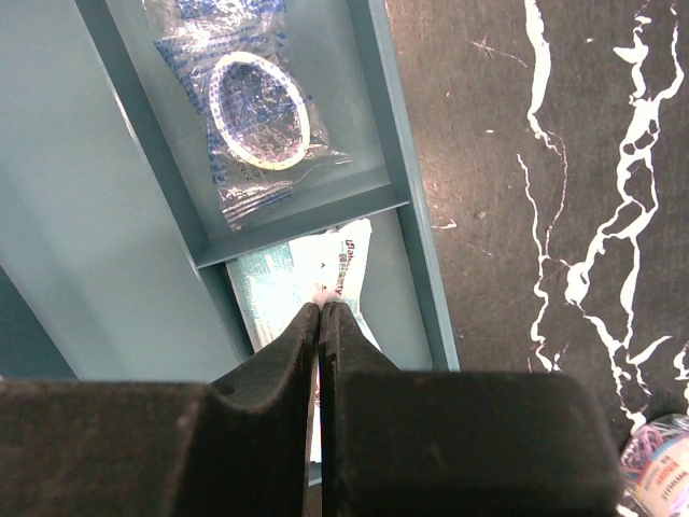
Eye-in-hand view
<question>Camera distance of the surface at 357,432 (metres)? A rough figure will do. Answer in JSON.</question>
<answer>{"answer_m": 0.04}</answer>
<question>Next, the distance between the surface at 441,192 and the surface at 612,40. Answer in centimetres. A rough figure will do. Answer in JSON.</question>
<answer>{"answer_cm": 8}</answer>
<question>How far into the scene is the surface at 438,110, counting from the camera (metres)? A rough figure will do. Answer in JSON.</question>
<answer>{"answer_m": 0.15}</answer>
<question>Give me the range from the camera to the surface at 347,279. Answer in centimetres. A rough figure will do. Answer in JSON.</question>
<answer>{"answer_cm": 16}</answer>
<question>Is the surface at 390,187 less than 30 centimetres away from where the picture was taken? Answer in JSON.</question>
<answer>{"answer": true}</answer>
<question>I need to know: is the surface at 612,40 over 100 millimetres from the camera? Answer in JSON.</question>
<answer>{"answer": true}</answer>
